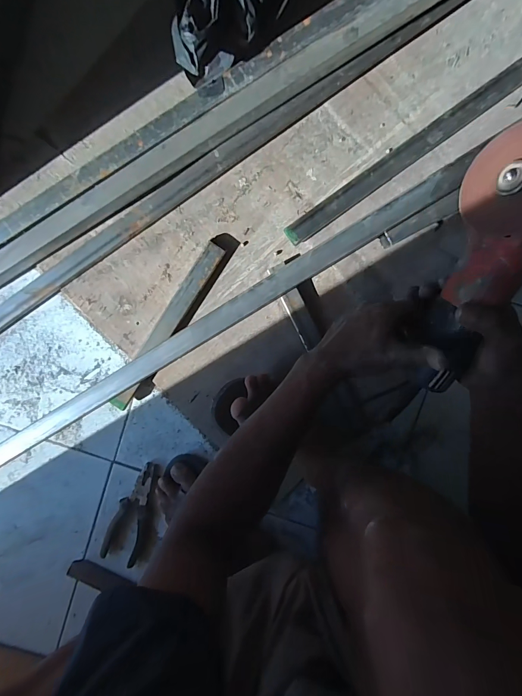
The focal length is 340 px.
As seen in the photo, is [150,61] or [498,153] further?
[150,61]

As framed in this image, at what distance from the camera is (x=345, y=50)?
51.1cm

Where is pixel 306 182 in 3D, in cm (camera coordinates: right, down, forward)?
(7.8, -28.1, 58.0)

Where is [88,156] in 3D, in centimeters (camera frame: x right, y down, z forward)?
(-29.5, -33.0, 59.0)

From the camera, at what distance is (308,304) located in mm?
586

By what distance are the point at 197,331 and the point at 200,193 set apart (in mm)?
248

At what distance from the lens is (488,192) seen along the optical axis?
323 mm

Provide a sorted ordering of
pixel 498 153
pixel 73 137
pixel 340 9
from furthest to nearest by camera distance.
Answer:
pixel 73 137
pixel 340 9
pixel 498 153

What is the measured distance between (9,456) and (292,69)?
2.614ft

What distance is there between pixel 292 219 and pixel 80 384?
488mm

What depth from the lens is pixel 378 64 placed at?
554 mm

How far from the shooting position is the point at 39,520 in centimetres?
67.8

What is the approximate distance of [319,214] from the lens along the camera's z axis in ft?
1.85

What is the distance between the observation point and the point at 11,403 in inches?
25.80

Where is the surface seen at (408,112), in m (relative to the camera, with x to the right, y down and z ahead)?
(0.243, -0.388, 0.561)

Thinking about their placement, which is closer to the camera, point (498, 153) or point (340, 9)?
point (498, 153)

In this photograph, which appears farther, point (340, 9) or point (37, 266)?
point (37, 266)

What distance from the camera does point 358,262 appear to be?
582mm

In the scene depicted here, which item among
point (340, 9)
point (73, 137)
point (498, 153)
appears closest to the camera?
point (498, 153)

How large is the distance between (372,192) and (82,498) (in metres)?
0.77

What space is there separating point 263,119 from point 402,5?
0.799 feet

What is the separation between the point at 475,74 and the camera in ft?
1.80

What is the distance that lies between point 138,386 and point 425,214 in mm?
569
